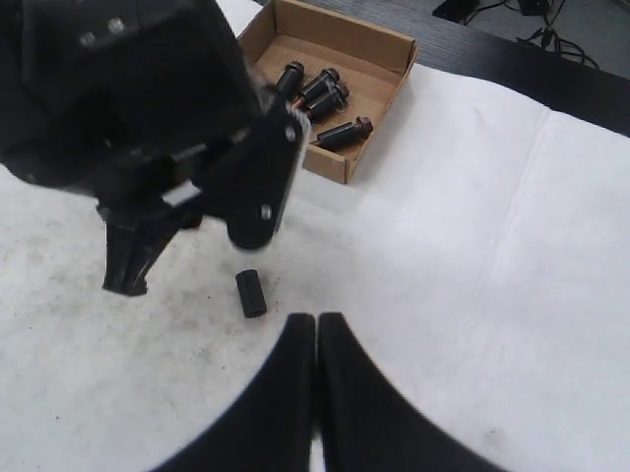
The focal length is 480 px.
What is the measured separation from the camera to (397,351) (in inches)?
14.17

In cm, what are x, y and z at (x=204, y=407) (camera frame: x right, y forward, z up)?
(-7.9, 34.5, -13.8)

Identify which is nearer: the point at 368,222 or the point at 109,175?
the point at 109,175

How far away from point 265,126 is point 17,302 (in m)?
0.286

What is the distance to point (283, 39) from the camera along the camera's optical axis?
0.512m

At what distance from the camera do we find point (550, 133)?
1.466 ft

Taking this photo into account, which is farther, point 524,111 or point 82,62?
point 524,111

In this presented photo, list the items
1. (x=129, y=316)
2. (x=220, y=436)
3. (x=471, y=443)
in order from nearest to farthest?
(x=220, y=436), (x=471, y=443), (x=129, y=316)

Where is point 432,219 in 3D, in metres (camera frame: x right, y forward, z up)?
(0.100, 0.410, -0.005)

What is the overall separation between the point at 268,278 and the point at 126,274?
13.4 cm

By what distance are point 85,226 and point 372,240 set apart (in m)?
0.246

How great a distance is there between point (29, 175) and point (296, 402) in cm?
15.6

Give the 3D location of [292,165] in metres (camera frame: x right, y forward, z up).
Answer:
(-0.011, 0.241, 0.024)

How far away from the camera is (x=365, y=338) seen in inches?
14.38

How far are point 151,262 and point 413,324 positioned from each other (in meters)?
0.199

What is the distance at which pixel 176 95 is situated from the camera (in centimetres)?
16.7

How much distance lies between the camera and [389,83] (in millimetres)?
479

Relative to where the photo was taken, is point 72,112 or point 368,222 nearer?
point 72,112

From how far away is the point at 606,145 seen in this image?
0.439 meters

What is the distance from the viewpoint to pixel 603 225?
0.402 meters

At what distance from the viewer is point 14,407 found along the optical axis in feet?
1.144

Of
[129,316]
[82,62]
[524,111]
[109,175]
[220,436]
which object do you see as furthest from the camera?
[524,111]
